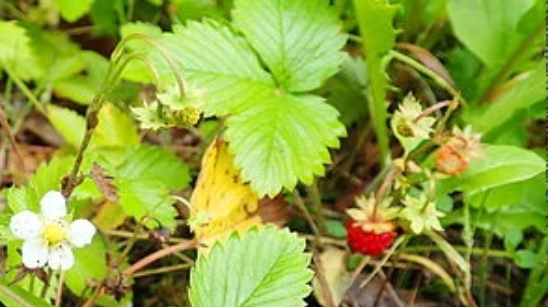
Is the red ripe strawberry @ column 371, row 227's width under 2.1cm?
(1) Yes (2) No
1
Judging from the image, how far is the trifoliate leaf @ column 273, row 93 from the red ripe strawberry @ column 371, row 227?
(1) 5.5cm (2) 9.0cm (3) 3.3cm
3
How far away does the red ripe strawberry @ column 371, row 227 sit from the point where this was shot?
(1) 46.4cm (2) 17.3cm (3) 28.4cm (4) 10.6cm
3
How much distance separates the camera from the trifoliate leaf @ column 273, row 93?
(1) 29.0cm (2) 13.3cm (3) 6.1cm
1
